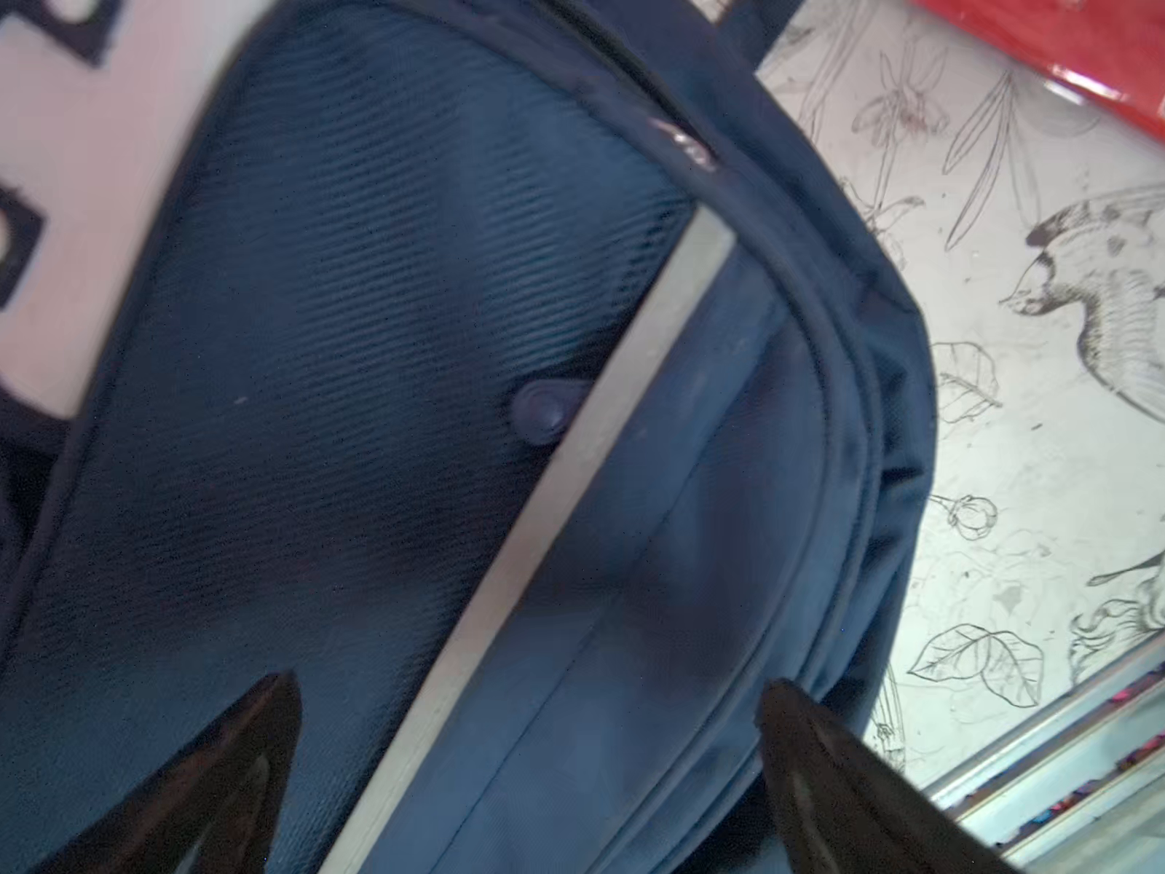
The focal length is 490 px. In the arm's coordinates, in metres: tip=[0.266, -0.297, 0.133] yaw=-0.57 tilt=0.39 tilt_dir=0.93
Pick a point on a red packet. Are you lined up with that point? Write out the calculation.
Red packet: pixel (1099, 44)
Where the gripper would land: (519, 649)
Gap right in the picture ≈ 0.235 m
Gap up in the picture ≈ 0.184 m
Picture right, in the arm's axes = (cos(yaw), sin(yaw)) = (cos(-0.57), sin(-0.57)) = (0.842, -0.540)
Picture up, in the arm's axes = (-sin(yaw), cos(yaw)) = (0.540, 0.842)
Move = gap right × picture right + gap up × picture up = 0.235 × (0.842, -0.540) + 0.184 × (0.540, 0.842) = (0.297, 0.028) m
Goal = tip + move = (0.266, -0.297) + (0.297, 0.028) = (0.563, -0.269) m
Distance to move = √(0.297² + 0.028²) = 0.298 m
Lined up (within 0.02 m)? 0.298 ≥ 0.02, so no
